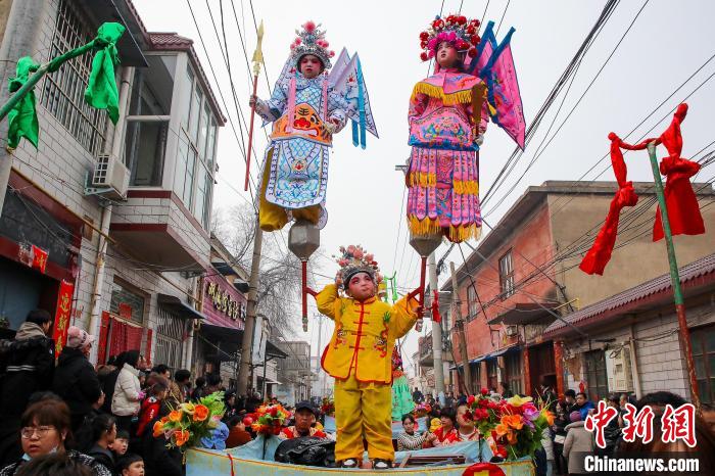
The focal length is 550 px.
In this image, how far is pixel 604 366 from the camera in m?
13.9

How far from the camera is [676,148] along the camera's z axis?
20.1ft

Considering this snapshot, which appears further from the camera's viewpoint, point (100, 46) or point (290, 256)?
point (290, 256)

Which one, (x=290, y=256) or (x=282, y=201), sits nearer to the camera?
(x=282, y=201)

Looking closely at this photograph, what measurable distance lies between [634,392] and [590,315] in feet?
6.37

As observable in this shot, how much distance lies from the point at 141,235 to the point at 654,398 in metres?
9.85

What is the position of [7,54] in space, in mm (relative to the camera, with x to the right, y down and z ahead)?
(-3310, -1735, 5230)

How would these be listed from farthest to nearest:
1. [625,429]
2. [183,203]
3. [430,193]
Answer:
1. [183,203]
2. [430,193]
3. [625,429]

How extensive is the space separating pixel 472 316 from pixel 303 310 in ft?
73.9

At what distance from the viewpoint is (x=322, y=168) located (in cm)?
541

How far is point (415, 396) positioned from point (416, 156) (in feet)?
69.6

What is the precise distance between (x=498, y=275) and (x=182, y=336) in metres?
13.0

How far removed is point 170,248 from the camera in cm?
1141

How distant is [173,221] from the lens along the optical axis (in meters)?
10.8

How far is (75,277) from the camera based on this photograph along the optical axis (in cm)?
905

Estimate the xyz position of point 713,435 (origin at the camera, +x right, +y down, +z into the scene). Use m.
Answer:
(1.10, 0.61, 1.71)

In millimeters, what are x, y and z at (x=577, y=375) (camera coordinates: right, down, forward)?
(6094, 3804, 15305)

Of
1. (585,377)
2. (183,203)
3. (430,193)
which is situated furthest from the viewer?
(585,377)

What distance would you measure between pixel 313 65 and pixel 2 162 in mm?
3104

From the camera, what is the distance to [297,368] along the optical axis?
166ft

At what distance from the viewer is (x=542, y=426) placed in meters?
4.41

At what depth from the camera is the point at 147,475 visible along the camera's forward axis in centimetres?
531
